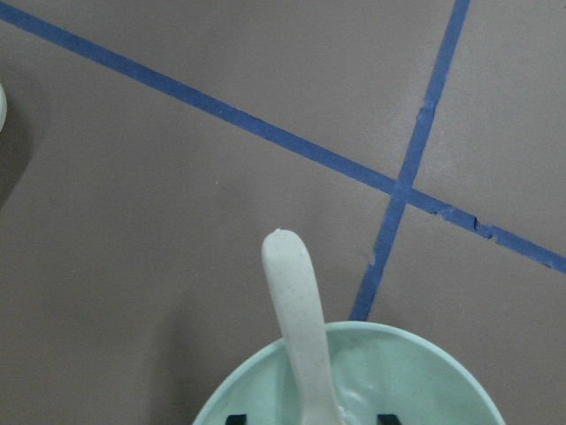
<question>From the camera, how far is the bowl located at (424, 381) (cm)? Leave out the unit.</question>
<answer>18.0</answer>
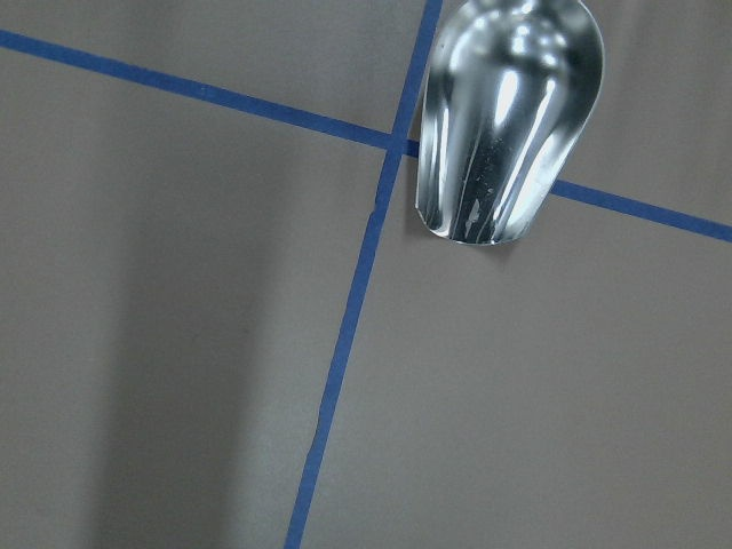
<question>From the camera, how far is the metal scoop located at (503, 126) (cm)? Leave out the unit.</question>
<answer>30.9</answer>
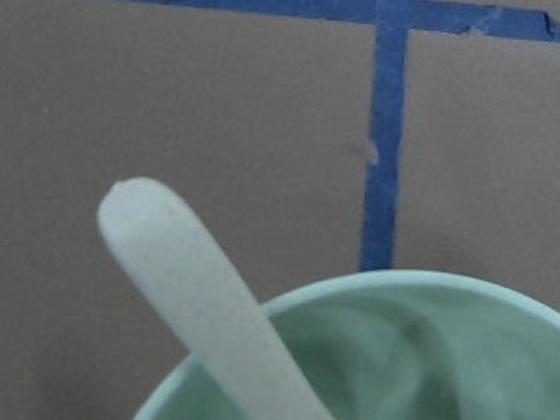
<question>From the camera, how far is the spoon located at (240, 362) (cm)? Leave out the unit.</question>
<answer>17.4</answer>
